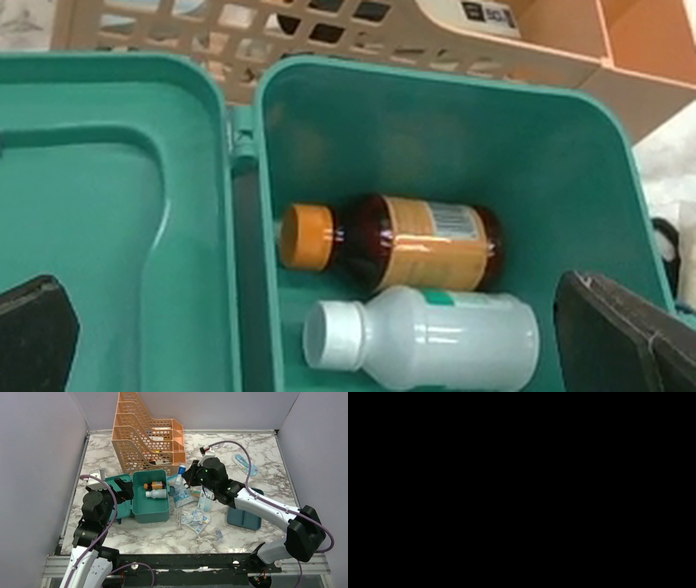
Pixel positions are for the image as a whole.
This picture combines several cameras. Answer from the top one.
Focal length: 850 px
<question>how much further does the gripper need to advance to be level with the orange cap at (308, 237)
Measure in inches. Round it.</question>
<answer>5 inches.</answer>
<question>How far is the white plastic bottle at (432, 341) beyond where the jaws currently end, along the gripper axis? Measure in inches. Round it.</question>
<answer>4 inches.</answer>
